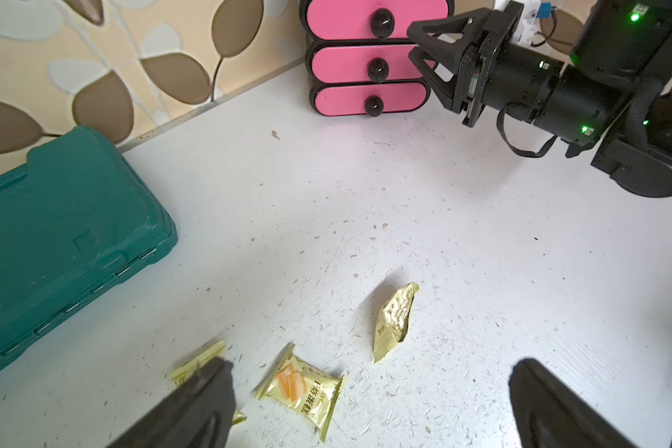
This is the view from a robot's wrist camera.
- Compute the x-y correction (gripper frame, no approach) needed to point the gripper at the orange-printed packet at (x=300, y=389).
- The sideways and vertical offset from the gripper's axis to the orange-printed packet at (x=300, y=389) is 7.2 centimetres to the left and 18.6 centimetres down.
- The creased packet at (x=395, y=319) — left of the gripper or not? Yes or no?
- No.
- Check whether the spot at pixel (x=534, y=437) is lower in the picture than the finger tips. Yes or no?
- Yes.
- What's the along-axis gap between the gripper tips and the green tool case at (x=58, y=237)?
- The green tool case at (x=58, y=237) is 18.6 centimetres ahead.
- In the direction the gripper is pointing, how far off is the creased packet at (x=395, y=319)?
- Approximately 16.3 centimetres.
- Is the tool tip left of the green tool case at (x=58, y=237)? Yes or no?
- No.
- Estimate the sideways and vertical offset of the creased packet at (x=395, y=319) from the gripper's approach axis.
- Aligning the claw with the creased packet at (x=395, y=319) in gripper coordinates takes 2.2 centimetres to the right and 15.2 centimetres down.
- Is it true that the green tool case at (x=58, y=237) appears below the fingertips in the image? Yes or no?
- No.
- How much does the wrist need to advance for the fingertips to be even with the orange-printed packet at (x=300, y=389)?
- Roughly 11.5 centimetres.
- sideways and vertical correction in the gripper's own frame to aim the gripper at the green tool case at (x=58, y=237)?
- Aligning the claw with the green tool case at (x=58, y=237) in the end effector's frame takes 31.7 centimetres to the left and 6.9 centimetres down.
